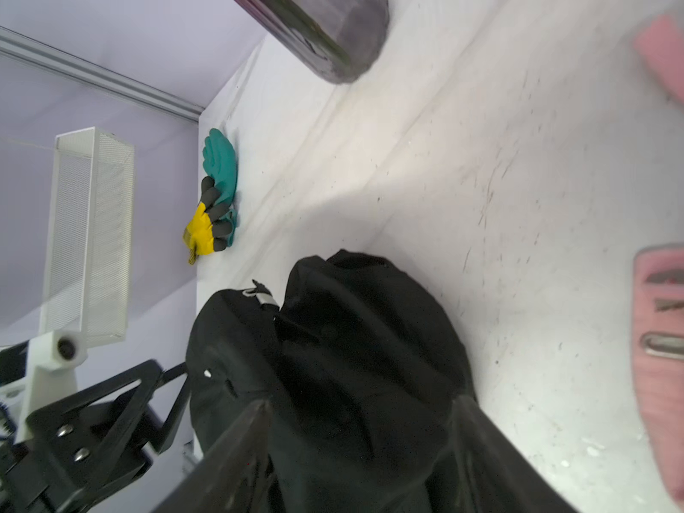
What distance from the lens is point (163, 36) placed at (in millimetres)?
534

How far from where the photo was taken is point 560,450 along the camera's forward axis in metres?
0.176

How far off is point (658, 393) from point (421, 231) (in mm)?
173

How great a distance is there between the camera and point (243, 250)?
0.508 m

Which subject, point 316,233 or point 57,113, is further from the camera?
point 57,113

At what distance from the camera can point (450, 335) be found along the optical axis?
207 mm

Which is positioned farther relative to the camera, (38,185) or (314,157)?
(38,185)

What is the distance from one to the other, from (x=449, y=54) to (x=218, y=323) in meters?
0.278

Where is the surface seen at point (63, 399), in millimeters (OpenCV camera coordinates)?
(-216, 104, 239)

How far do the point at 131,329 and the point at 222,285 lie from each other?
0.221m

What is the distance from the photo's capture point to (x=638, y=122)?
154 millimetres

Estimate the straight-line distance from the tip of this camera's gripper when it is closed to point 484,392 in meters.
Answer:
0.160

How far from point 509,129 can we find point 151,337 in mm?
720

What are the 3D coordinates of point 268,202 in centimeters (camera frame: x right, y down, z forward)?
(-11.3, -7.9, 45.6)

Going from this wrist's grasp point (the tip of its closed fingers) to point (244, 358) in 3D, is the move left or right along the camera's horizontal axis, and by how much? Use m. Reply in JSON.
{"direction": "left", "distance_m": 0.066}

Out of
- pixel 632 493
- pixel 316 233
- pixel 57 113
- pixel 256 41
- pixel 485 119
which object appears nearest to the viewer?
pixel 632 493

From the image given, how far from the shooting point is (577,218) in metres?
0.174

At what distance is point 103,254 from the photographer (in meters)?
0.479

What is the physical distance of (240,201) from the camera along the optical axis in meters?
0.529

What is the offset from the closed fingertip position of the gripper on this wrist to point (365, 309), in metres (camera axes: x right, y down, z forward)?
(0.011, -0.014, 0.109)

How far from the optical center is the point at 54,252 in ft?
1.747

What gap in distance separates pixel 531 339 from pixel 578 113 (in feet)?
0.466

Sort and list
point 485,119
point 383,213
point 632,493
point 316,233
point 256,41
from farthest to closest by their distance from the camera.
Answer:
point 256,41, point 316,233, point 383,213, point 485,119, point 632,493

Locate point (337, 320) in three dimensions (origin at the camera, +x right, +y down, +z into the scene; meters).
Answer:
(-0.003, 0.045, 0.221)

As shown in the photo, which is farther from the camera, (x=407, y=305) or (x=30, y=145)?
(x=30, y=145)

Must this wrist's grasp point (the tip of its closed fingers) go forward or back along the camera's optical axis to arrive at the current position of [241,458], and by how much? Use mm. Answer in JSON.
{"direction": "back", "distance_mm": 19}

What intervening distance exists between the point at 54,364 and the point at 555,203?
16.32 inches
